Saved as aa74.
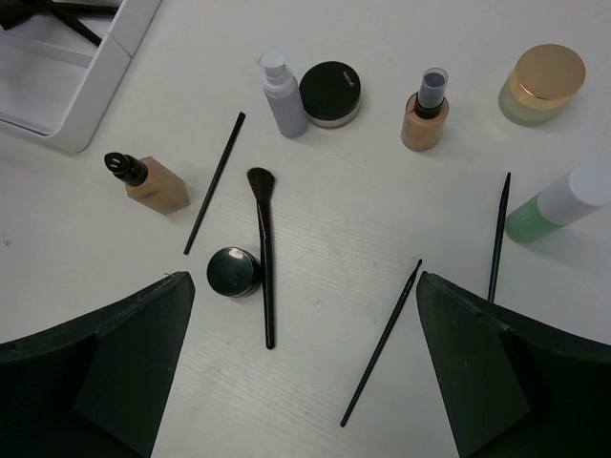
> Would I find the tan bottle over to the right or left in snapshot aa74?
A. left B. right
A
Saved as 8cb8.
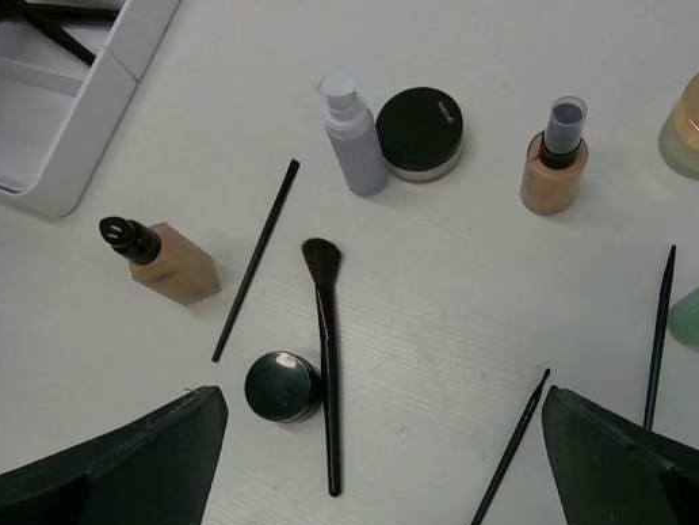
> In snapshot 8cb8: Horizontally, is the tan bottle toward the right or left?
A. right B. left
B
